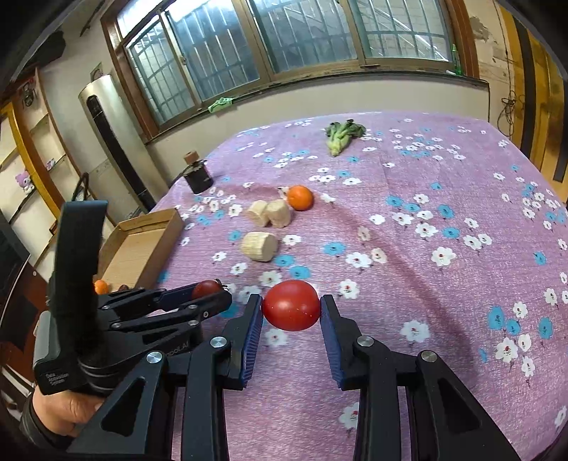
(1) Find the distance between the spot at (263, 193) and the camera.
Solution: about 350 millimetres
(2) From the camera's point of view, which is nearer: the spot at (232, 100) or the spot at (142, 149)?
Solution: the spot at (232, 100)
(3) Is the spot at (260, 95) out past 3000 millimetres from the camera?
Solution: nope
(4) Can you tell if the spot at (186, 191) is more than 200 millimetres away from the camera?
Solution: yep
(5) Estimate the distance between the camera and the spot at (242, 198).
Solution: about 367 millimetres
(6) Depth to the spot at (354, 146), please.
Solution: about 405 millimetres
